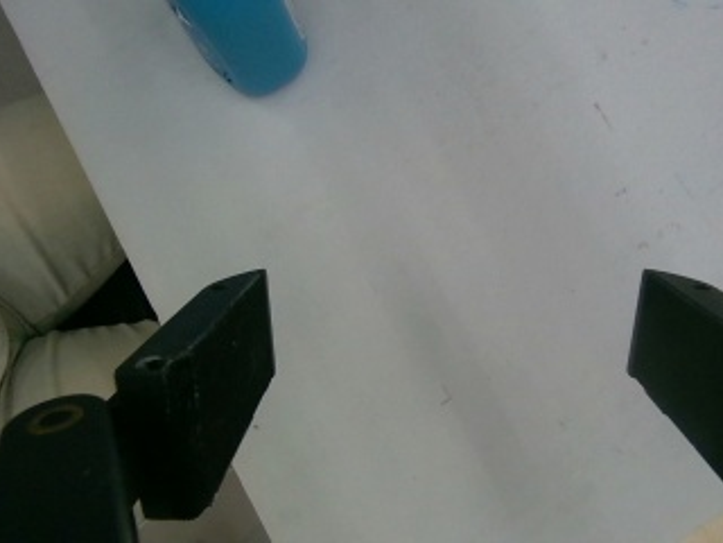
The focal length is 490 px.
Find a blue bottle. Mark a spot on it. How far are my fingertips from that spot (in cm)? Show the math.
Where the fingertips would meet: pixel (444, 299), depth ~ 11.2 cm
Blue bottle: pixel (242, 41), depth ~ 20.5 cm
Forward = object depth - fingertip depth = 20.5 - 11.2 = 9.3 cm
Right of the fingertips ~ -7.7 cm
Down from the fingertips ~ -10.2 cm
Straight-line distance = sqrt(forward**2 + right**2 + down**2) = sqrt(9.3**2 + (-7.7)**2 + (-10.2)**2) = 15.8 cm
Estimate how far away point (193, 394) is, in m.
0.069
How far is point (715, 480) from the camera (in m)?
0.215
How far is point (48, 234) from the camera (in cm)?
40.4
